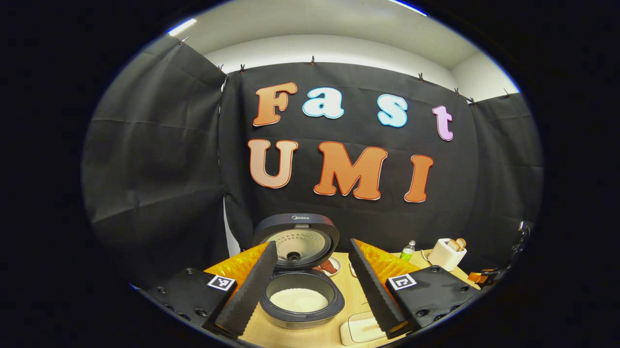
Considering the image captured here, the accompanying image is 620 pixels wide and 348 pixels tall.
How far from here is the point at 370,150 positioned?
775mm

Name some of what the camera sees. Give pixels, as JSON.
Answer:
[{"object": "rice cooker", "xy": [301, 295]}]

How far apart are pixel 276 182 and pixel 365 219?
1.873ft

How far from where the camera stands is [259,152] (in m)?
0.90

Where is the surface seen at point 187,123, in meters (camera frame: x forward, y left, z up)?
(0.619, 0.688, 0.331)

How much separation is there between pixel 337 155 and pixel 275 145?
0.36 metres

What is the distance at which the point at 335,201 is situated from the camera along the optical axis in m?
0.83

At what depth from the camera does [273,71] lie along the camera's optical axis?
2.713 feet

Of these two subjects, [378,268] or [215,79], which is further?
[215,79]

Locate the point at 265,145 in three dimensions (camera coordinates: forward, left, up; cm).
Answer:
(88.3, 27.1, 20.8)

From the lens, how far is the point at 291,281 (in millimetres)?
388

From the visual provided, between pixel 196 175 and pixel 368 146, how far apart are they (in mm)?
992

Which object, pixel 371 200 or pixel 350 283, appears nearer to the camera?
pixel 350 283

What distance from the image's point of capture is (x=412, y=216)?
2.505ft

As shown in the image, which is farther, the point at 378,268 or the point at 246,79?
the point at 246,79

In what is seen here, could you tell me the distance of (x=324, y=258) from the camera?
41.7 centimetres

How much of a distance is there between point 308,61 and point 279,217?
1116 millimetres

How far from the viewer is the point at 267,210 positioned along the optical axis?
0.95 m
